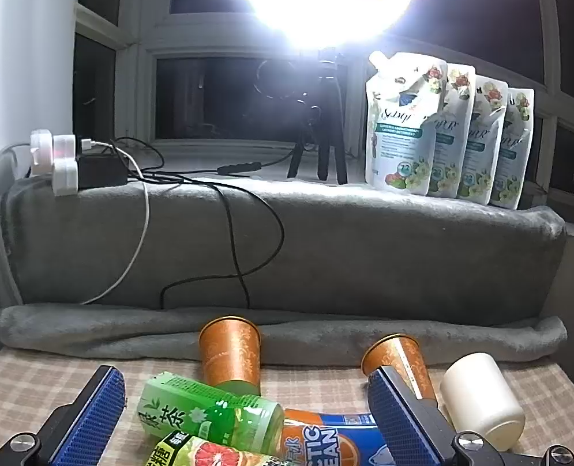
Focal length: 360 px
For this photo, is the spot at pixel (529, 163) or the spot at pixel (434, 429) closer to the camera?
spot at pixel (434, 429)
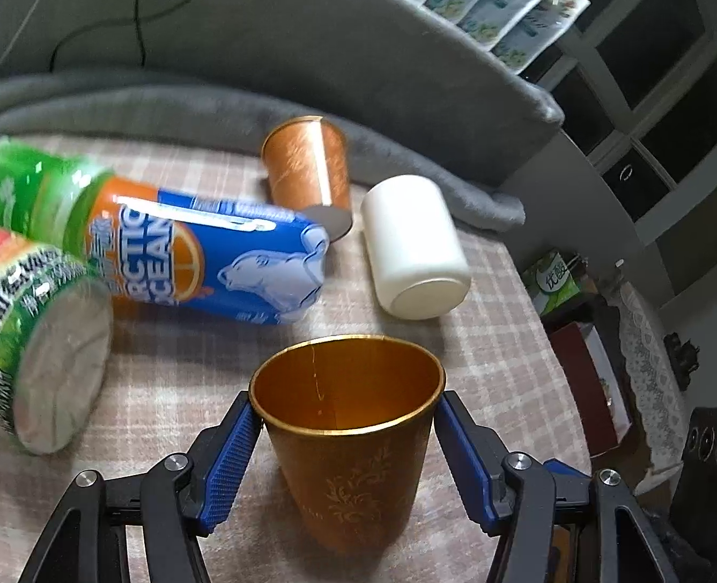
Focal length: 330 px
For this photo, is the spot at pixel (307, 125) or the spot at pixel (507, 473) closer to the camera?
spot at pixel (507, 473)
